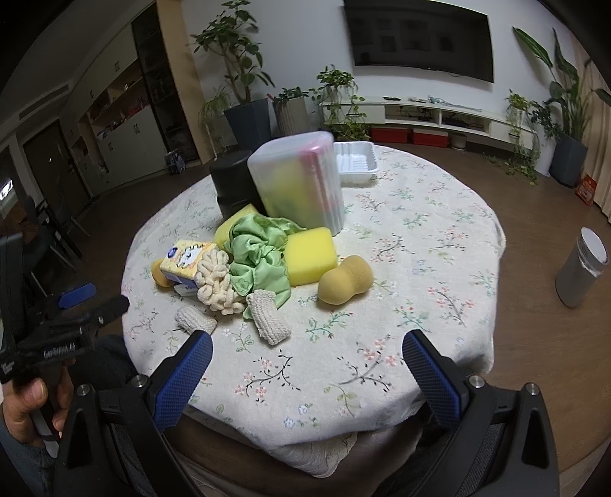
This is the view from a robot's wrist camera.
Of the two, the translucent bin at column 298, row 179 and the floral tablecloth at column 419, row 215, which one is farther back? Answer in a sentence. Of the pair the translucent bin at column 298, row 179 and the floral tablecloth at column 419, row 215, the one farther out is the floral tablecloth.
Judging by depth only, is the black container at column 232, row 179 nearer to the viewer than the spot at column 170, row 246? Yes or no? Yes
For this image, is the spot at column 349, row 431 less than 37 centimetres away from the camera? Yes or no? Yes
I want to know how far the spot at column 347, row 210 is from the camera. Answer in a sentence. Looking through the camera, the spot at column 347, row 210 is about 35.2 centimetres away.
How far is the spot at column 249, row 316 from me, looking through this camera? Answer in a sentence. The z-distance from the camera to the spot at column 249, row 316 is 23.4 centimetres.
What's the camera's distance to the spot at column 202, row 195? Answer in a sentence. The distance from the camera to the spot at column 202, row 195 is 49.6 centimetres.
